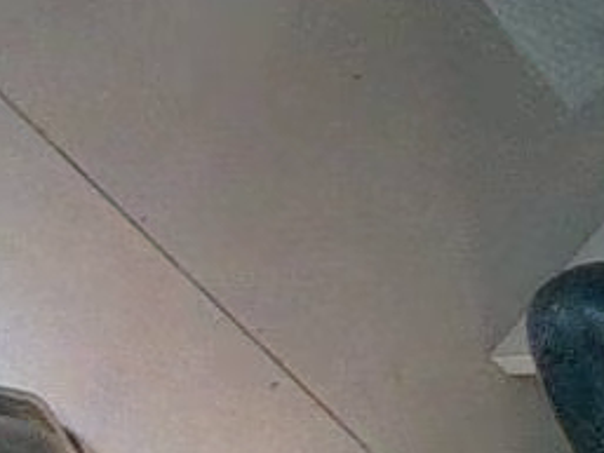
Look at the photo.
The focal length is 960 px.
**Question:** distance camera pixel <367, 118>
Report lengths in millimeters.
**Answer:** approximately 691 millimeters

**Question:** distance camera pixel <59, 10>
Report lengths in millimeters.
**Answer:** approximately 650 millimeters

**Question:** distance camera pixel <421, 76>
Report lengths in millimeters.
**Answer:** approximately 703 millimeters

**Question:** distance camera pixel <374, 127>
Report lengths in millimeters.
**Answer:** approximately 691 millimeters

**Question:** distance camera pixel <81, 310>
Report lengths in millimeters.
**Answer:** approximately 627 millimeters

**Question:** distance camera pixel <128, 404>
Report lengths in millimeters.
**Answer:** approximately 628 millimeters

